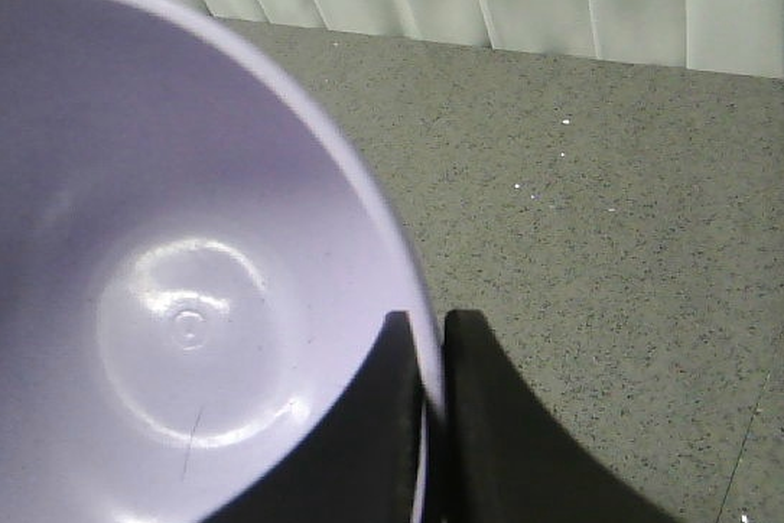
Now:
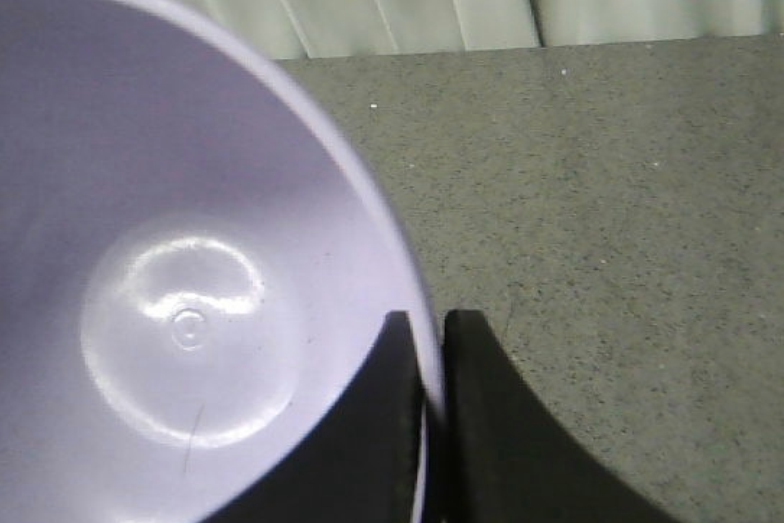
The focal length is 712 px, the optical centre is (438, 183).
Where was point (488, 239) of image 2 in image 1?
[710, 335]
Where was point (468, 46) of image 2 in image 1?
[689, 64]
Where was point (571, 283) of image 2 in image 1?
out of view
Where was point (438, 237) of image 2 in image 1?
[641, 317]
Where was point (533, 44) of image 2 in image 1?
[779, 74]
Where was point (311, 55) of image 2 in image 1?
[493, 45]
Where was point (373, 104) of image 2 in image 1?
[564, 120]
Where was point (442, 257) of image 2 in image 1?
[646, 347]
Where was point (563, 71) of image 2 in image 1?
out of view
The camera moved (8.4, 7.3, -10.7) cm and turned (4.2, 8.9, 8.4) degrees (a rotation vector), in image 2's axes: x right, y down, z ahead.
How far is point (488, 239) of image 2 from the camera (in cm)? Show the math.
In image 1: (710, 335)
Lens distortion: small
With the camera's turn undone = (710, 335) rotated by (-4.2, -8.9, -8.4) degrees = (615, 349)
Parallax in x = 615 - 488 = 127 px
Pixels from centre = 615 - 438 = 177 px
Depth = (focal length * move right - pixels from centre * move ahead) / parallax = (712 * 8.4 - 177 * (-10.7)) / 127 = (5980.8 - (-1893.9)) / 127 = 7874.7 / 127 = 62.0 cm
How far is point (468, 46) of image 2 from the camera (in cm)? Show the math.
In image 1: (689, 64)
Lens distortion: small
With the camera's turn undone = (689, 64) rotated by (-4.2, -8.9, -8.4) degrees = (553, 95)
Parallax in x = 553 - 468 = 85 px
Pixels from centre = 553 - 438 = 115 px
Depth = (focal length * move right - pixels from centre * move ahead) / parallax = (712 * 8.4 - 115 * (-10.7)) / 85 = (5980.8 - (-1230.5)) / 85 = 7211.3 / 85 = 84.8 cm
